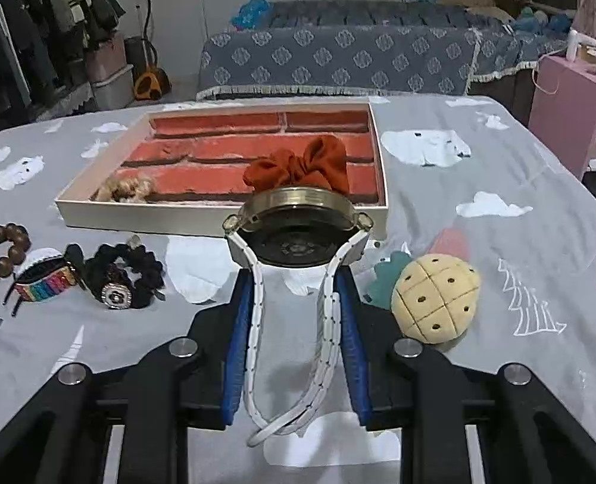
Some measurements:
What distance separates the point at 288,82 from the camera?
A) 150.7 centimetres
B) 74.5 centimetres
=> A) 150.7 centimetres
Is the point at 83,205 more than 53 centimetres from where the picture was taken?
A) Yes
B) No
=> B) No
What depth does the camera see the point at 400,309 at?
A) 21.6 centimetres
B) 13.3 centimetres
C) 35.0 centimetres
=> A) 21.6 centimetres
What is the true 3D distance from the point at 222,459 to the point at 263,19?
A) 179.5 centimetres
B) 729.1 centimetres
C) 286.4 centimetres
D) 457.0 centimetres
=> C) 286.4 centimetres
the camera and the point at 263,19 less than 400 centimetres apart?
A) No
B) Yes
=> B) Yes
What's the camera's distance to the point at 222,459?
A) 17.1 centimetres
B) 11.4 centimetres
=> A) 17.1 centimetres
